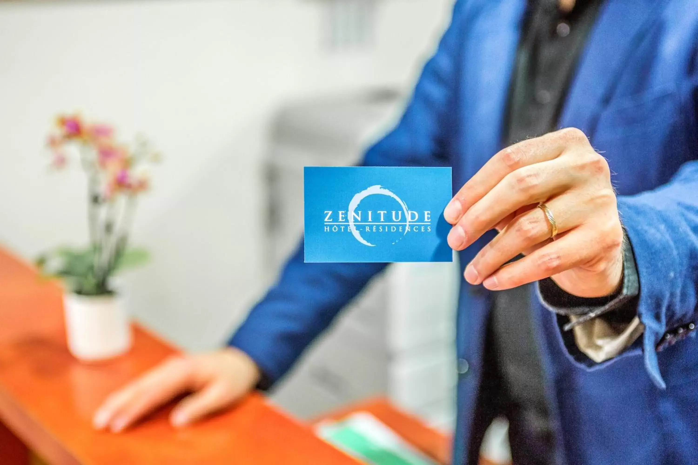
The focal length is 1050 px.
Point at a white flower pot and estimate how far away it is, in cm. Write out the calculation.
Position in the image: (96, 326)
Endpoints: (65, 293), (122, 353)
Apparent size = √((122 - 65)² + (353 - 293)²) = 83 px
Physical size ≈ 9.3 cm
Depth = focal length × physical size / apparent size = 1050 × 9.3 / 83 = 117.7 cm
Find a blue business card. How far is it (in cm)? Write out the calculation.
Position in the image: (375, 214)
Endpoints: (306, 214), (442, 214)
Apparent size = 442 - 306 = 136 px
Physical size ≈ 8.6 cm
Depth = focal length × physical size / apparent size = 1050 × 8.6 / 136 = 66.4 cm
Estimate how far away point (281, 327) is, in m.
1.12
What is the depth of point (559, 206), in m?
0.63
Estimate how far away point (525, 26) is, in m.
0.79
